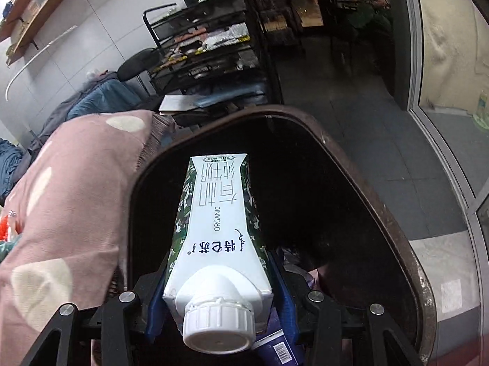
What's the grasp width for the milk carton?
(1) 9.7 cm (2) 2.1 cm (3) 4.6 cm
3
